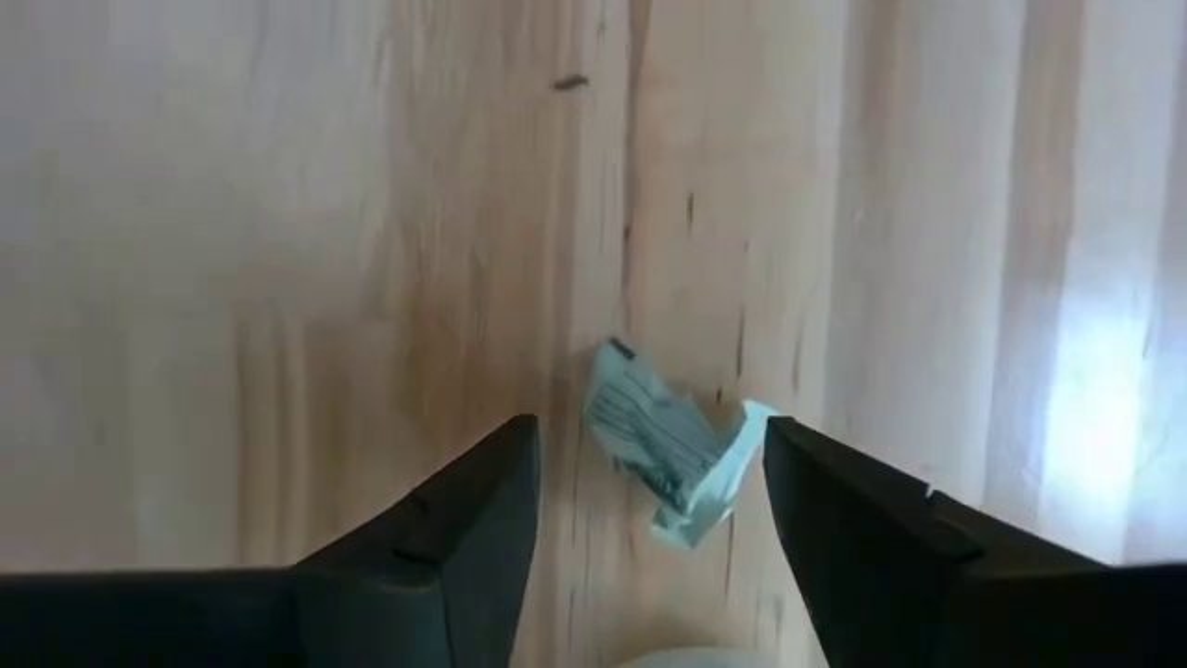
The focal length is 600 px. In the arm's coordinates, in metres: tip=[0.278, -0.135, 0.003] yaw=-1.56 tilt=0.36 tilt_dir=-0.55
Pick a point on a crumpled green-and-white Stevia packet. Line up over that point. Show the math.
Crumpled green-and-white Stevia packet: pixel (672, 451)
Spot straight below the gripper: (648, 428)
Error right in the image ~ 0.005 m
Error up in the image ~ -0.004 m
Image right, in the arm's axes = (cos(yaw), sin(yaw)) = (cos(-1.56), sin(-1.56)) = (0.011, -1.000)
Image up, in the arm's axes = (-sin(yaw), cos(yaw)) = (1.000, 0.011)
Move = error right * image right + error up * image up = 0.005 * (0.011, -1.000) + (-0.004) * (1.000, 0.011) = (-0.004, -0.005) m
Target = tip + move = (0.278, -0.135) + (-0.004, -0.005) = (0.274, -0.140) m
Length of the move = sqrt((-0.004)**2 + (-0.005)**2) = 0.006 m
Lined up before the move (within 0.02 m)? 0.006 < 0.02, so yes
